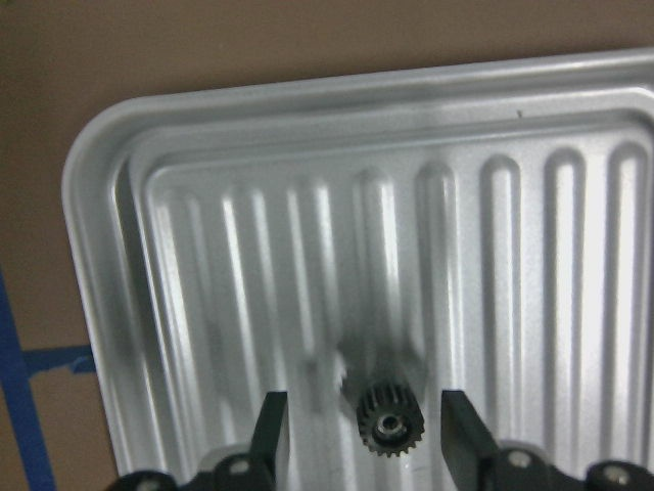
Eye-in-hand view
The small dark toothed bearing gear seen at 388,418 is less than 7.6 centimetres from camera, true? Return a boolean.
false
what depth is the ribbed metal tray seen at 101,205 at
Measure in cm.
14.5 centimetres
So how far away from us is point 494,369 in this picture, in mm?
164 millimetres
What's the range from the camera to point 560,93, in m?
0.146 metres
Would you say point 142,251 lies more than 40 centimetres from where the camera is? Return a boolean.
false
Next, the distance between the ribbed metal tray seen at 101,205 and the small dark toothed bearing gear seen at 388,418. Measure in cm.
11.4 centimetres
